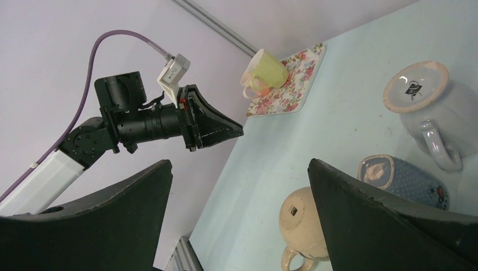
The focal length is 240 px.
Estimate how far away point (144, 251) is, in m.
0.107
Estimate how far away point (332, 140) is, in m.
0.468
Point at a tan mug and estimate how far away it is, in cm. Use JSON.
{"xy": [299, 222], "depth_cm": 31.9}
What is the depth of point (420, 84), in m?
0.266
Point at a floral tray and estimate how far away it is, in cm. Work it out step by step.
Position in the image: (284, 100)
Edges: (268, 114), (322, 43)
Apparent span = √((322 − 268)² + (114 − 43)²) = 89 px
Physical span ≈ 24.5 cm
Distance from the camera = focal length × physical span ÷ apparent span = 240 × 24.5 ÷ 89 = 66.1 cm
